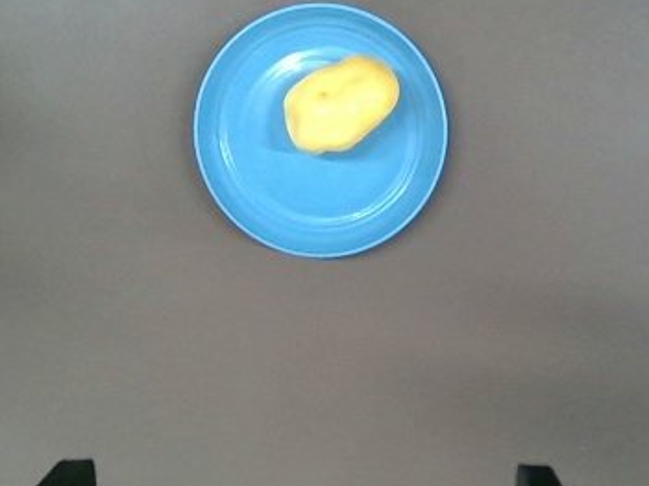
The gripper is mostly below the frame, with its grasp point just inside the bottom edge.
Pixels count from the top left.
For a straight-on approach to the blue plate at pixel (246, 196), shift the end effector 0.077 m left and 0.031 m up.
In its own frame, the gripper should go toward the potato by 0.001 m right and 0.101 m up.
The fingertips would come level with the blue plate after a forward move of 0.425 m.
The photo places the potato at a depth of 0.523 m.
